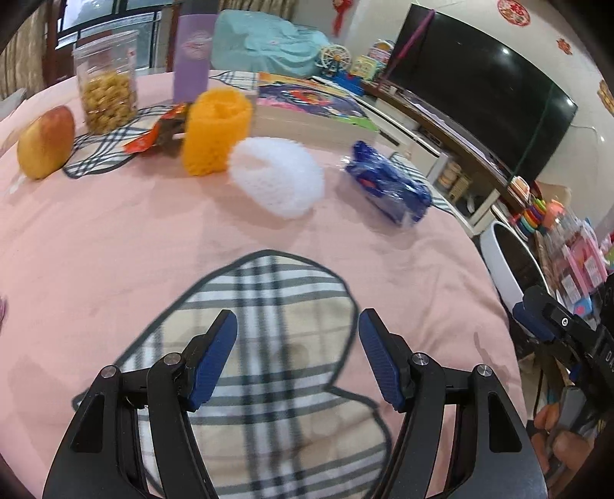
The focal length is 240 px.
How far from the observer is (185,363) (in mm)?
71

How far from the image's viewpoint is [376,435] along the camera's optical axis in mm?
108

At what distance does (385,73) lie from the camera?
3.683 ft

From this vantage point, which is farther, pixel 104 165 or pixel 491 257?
pixel 491 257

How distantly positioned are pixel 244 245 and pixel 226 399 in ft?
0.351

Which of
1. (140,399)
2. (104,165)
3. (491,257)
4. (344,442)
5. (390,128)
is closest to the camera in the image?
(140,399)

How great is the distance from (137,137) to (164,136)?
0.289 ft

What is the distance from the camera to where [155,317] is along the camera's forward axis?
4.81 inches

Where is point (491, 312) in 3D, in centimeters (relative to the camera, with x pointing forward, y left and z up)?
(19.6, -22.3, -6.8)

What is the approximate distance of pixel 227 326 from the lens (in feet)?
0.333

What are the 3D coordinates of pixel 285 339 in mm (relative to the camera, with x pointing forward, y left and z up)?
(137, 7, -53)

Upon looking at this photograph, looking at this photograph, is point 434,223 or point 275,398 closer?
point 275,398

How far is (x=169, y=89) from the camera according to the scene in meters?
0.334

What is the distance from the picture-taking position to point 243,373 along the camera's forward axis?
11.9 cm

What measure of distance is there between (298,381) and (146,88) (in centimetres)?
56.1

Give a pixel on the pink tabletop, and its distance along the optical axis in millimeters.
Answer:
(114, 245), 138 millimeters

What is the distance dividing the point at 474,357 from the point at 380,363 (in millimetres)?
161

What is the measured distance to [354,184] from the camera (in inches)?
10.23
